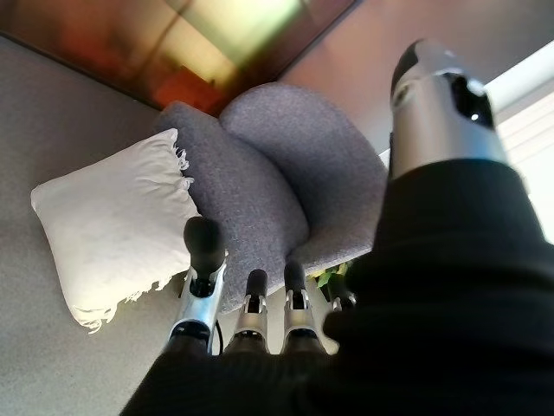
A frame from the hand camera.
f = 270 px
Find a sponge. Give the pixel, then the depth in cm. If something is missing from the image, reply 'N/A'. N/A
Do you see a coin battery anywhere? no
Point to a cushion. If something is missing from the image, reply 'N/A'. (x=117, y=227)
